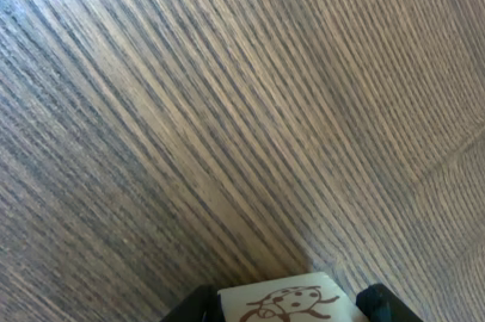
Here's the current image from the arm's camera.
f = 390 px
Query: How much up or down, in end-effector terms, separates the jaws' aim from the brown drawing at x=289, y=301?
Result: 0.3 cm up
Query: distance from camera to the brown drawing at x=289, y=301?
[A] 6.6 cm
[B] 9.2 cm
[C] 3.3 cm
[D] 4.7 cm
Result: [B] 9.2 cm
